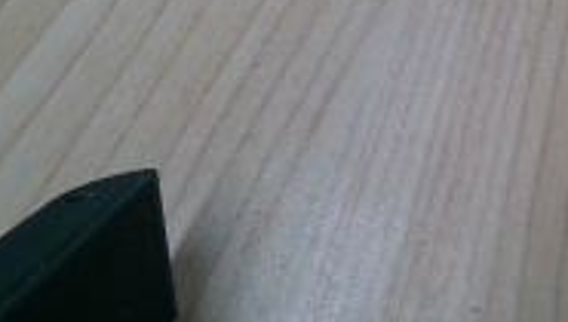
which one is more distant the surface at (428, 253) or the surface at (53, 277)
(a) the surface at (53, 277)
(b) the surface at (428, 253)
b
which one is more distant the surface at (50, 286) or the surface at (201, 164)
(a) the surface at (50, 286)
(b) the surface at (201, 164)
b
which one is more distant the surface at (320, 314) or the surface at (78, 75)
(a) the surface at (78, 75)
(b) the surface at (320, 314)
a
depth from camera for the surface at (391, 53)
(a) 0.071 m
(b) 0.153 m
b
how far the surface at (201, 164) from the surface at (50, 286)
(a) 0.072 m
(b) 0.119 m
a
